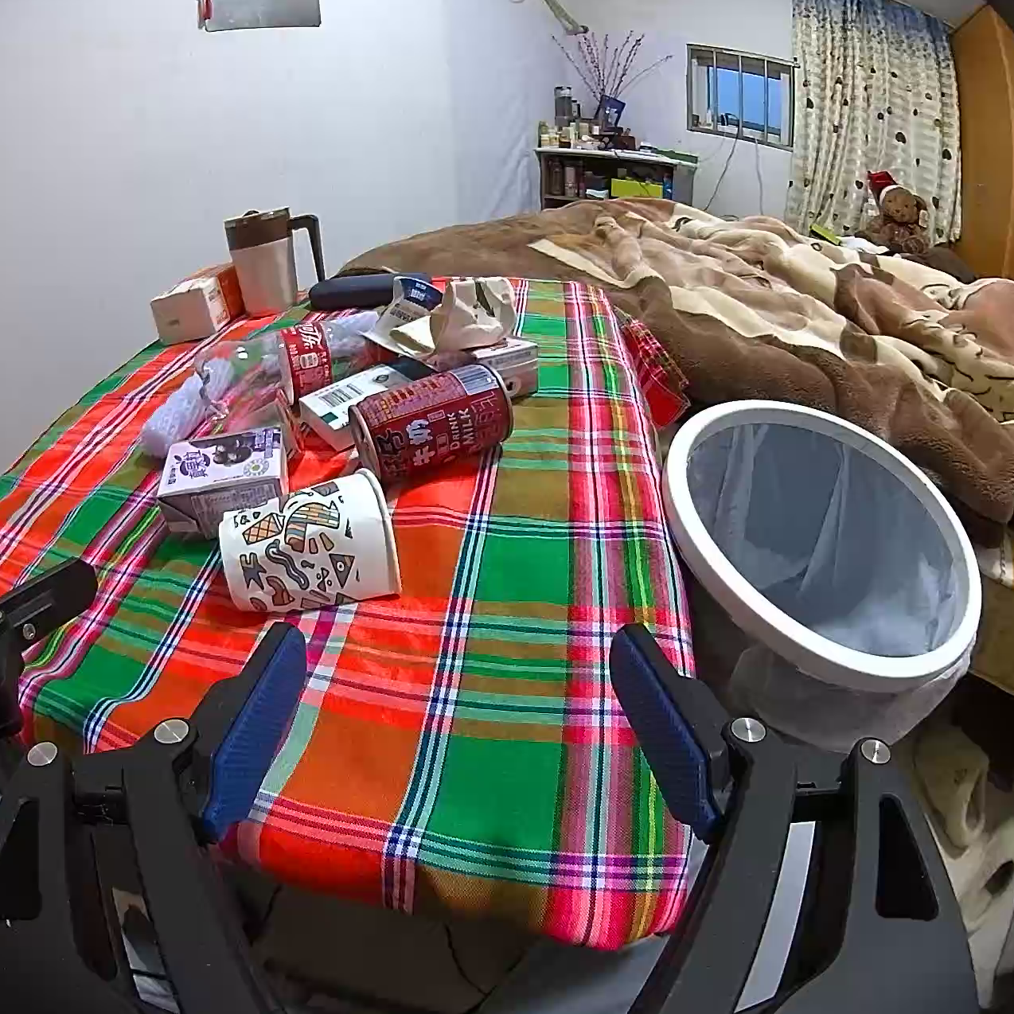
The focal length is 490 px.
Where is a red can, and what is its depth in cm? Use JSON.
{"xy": [449, 415], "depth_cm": 26.4}
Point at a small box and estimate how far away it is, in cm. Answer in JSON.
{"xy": [210, 477], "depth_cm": 23.9}
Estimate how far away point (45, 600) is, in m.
0.111
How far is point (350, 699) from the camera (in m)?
0.182
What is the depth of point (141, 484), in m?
0.305
